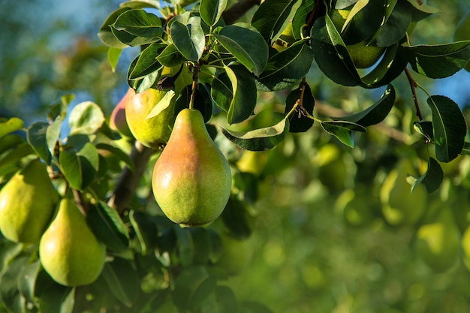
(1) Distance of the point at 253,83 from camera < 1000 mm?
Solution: yes
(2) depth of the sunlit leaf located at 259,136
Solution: 799 mm
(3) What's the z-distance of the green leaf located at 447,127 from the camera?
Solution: 838 mm
